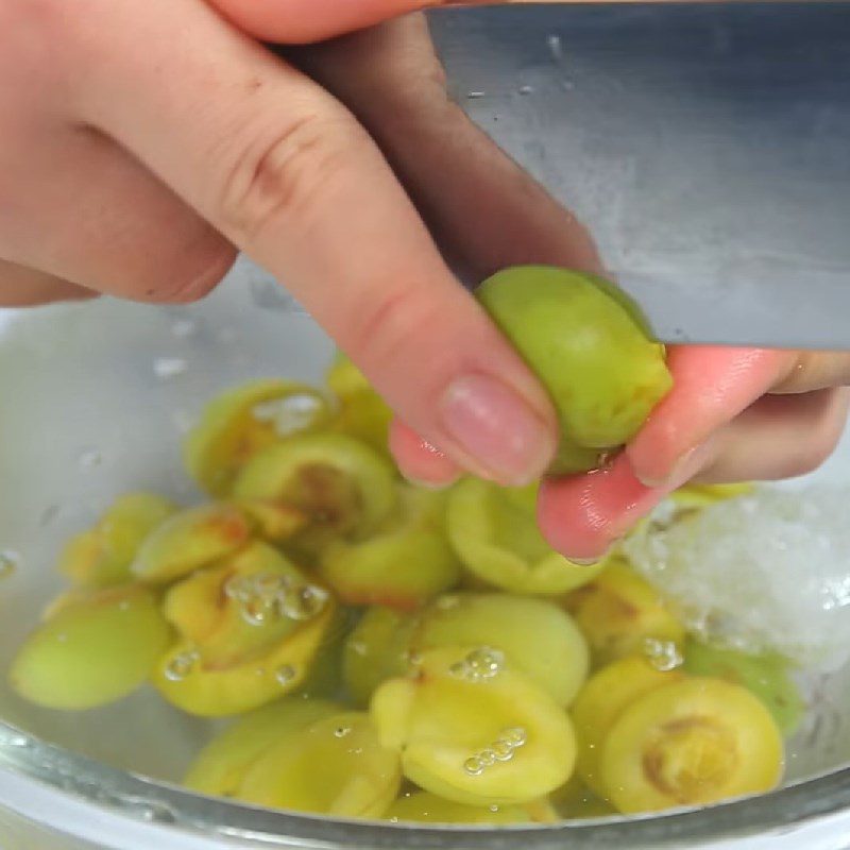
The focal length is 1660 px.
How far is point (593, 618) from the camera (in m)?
0.268
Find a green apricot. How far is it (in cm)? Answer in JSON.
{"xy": [580, 355], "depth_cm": 19.8}
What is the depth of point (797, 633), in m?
0.268
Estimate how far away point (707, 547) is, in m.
0.283
